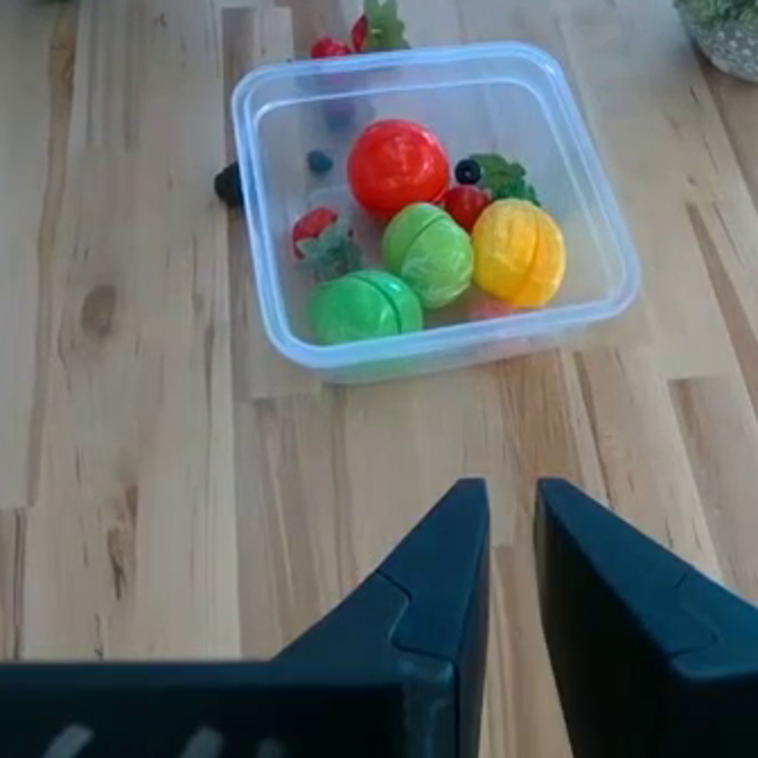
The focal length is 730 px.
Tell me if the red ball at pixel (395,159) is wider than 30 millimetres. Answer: yes
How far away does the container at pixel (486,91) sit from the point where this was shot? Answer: 410 millimetres
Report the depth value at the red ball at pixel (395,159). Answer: 383 millimetres
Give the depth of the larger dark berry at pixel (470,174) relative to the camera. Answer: 403 millimetres
